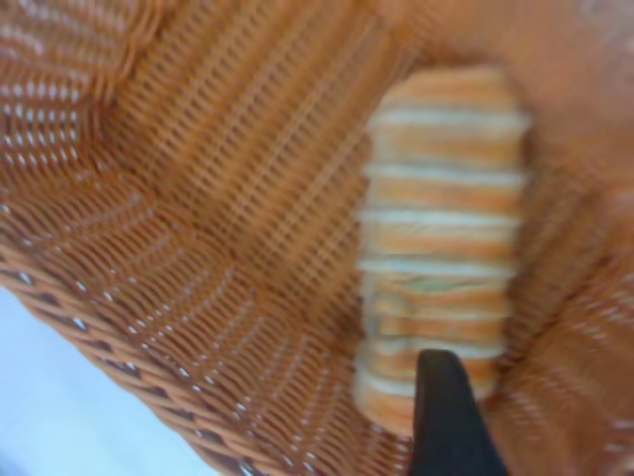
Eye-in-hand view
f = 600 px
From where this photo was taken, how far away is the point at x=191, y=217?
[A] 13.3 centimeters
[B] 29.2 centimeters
B
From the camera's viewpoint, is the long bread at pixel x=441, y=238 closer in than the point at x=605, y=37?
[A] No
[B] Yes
A
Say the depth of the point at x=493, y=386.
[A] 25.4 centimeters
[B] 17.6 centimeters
A
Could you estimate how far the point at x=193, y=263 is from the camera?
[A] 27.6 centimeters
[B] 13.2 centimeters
A
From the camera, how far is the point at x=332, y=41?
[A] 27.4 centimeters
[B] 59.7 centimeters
A
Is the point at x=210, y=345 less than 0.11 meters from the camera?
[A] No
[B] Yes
A
